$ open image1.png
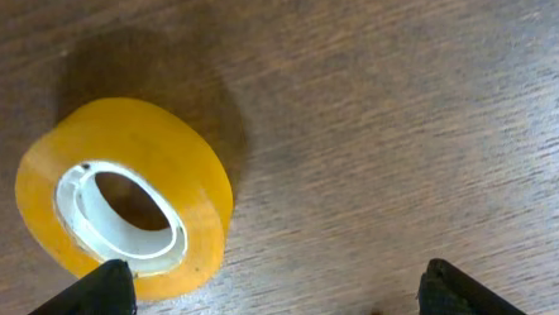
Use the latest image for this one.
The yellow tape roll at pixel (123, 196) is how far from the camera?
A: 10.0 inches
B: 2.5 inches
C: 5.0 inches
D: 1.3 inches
C: 5.0 inches
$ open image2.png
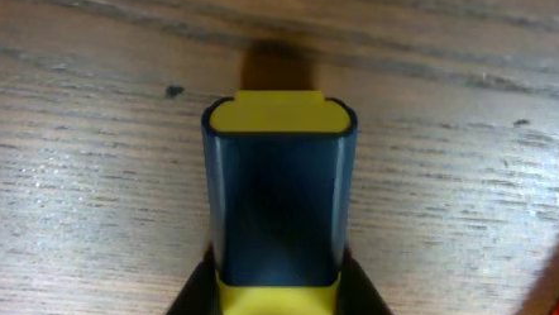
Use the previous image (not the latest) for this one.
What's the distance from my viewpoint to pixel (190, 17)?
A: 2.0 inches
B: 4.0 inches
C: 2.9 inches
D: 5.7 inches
B: 4.0 inches
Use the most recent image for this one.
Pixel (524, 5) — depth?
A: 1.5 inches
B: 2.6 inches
B: 2.6 inches
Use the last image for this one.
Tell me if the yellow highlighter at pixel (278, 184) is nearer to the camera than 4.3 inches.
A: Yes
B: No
A: Yes
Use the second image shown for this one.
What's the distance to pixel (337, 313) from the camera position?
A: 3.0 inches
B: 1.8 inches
A: 3.0 inches
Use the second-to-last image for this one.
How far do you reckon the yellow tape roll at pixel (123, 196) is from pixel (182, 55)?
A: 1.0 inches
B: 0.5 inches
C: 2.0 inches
C: 2.0 inches
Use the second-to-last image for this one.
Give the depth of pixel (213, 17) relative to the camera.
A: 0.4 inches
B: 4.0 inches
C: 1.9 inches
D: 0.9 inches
B: 4.0 inches
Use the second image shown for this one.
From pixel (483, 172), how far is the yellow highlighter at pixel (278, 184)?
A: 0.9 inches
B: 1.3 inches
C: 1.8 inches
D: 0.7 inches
C: 1.8 inches
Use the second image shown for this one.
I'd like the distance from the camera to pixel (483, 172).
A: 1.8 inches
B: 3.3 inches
B: 3.3 inches
